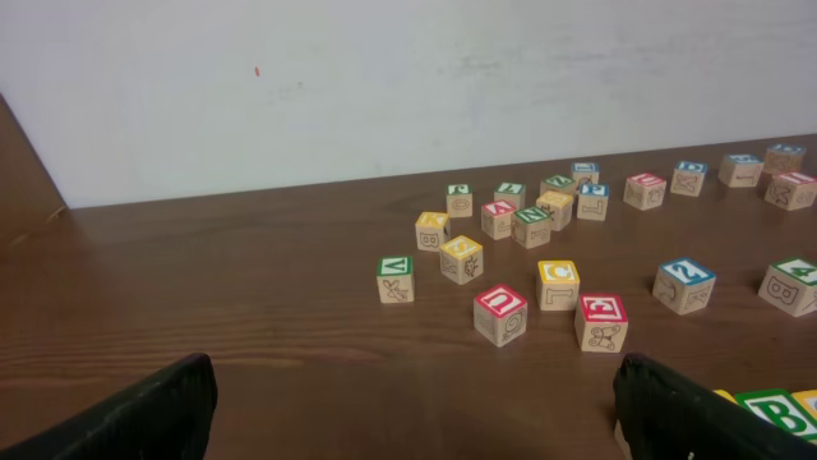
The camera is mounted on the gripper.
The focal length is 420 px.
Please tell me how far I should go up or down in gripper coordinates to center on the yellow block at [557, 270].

Move 0.106 m down.

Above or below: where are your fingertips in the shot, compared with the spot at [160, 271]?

The fingertips appear below the spot at [160, 271] in the shot.

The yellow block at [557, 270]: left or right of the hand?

Easy: right.

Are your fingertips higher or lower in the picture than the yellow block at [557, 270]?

The fingertips are lower in the picture.

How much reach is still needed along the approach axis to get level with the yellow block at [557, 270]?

0.221 m.

